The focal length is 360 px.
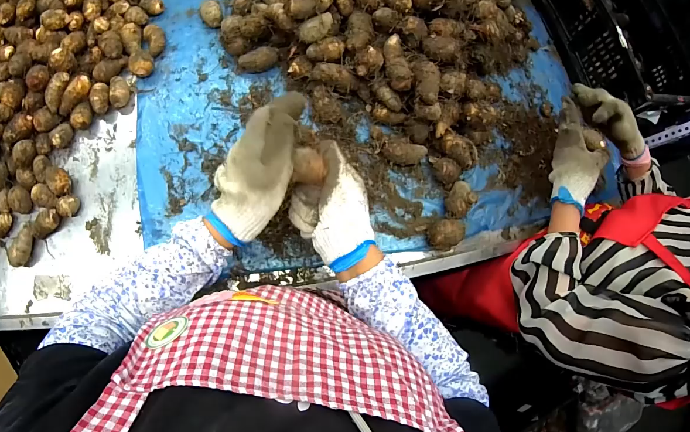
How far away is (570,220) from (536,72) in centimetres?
44.9

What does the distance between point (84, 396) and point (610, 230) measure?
0.630 metres

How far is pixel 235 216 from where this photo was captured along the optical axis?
348 mm

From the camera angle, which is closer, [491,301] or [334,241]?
[334,241]

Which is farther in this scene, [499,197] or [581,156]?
[499,197]

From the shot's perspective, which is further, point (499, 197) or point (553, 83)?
point (553, 83)

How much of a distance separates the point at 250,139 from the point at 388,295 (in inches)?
8.28

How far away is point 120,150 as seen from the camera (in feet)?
1.580

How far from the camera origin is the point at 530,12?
0.748 m

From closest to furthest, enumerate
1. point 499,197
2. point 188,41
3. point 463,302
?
1. point 188,41
2. point 499,197
3. point 463,302

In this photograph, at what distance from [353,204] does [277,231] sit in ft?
0.599

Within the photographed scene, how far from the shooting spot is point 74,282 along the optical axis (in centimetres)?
42.8

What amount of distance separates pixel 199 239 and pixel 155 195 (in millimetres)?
205

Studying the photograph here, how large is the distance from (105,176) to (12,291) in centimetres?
26.5

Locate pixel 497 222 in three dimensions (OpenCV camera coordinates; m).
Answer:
(0.279, 0.011, 0.615)

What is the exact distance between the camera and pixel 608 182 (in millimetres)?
758

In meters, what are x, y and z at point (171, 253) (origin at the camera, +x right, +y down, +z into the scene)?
(-0.176, 0.038, 0.336)

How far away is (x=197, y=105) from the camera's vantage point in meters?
0.520

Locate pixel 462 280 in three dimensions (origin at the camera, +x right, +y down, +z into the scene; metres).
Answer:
(0.254, 0.135, 0.735)

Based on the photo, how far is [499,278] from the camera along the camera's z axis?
0.628 meters

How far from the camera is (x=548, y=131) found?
0.663 meters

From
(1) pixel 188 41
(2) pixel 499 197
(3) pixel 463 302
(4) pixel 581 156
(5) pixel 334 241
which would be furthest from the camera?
(3) pixel 463 302

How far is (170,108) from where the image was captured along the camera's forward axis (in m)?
0.509
